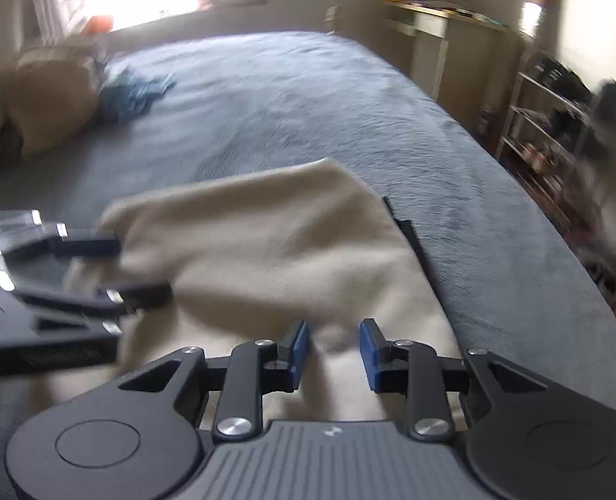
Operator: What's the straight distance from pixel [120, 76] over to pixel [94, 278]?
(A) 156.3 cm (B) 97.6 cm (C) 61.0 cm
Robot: C
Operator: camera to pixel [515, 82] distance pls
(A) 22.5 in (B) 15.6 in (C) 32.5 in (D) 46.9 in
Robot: D
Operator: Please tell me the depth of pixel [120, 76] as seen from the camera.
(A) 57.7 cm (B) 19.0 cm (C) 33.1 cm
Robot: A
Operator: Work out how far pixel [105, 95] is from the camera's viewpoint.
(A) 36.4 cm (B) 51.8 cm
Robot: B
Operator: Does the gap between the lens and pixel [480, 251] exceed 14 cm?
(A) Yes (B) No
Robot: A
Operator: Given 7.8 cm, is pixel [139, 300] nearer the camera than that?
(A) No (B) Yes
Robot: A
